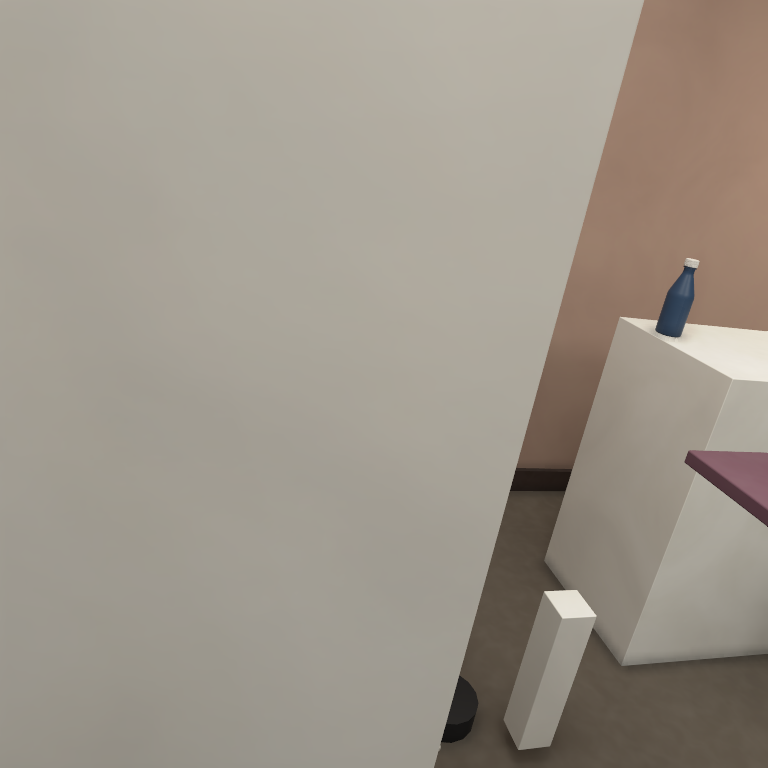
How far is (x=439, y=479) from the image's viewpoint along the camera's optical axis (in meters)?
0.403

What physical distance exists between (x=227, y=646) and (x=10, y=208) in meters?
0.277

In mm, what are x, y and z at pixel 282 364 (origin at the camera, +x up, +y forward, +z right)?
(10, 347, -53)

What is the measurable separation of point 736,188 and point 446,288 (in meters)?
2.096

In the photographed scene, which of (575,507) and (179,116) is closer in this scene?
(179,116)

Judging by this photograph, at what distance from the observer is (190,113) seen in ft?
0.951

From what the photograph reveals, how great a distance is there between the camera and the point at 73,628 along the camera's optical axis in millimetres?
380

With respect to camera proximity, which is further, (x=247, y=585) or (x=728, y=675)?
(x=728, y=675)

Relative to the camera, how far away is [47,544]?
13.96 inches

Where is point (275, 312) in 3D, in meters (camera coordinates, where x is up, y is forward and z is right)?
(0.036, 0.335, -0.055)

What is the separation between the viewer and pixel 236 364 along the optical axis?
34.1 centimetres

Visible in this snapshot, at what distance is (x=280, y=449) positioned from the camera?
1.205 ft

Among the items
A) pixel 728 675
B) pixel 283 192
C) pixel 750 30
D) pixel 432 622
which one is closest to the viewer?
pixel 283 192

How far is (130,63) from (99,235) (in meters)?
0.074

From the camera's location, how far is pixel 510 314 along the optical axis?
370mm

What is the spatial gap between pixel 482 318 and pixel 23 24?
246mm

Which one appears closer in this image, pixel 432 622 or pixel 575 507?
pixel 432 622

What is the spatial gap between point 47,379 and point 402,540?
22.1cm

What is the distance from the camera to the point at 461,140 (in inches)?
12.77

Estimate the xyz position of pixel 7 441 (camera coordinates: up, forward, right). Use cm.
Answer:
(-2.8, 32.7, -18.5)

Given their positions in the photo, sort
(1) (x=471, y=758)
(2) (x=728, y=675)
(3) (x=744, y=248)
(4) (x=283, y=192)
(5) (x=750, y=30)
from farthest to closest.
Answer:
(3) (x=744, y=248), (5) (x=750, y=30), (2) (x=728, y=675), (1) (x=471, y=758), (4) (x=283, y=192)

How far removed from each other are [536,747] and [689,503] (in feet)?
1.940

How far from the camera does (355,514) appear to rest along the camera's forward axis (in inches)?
15.65
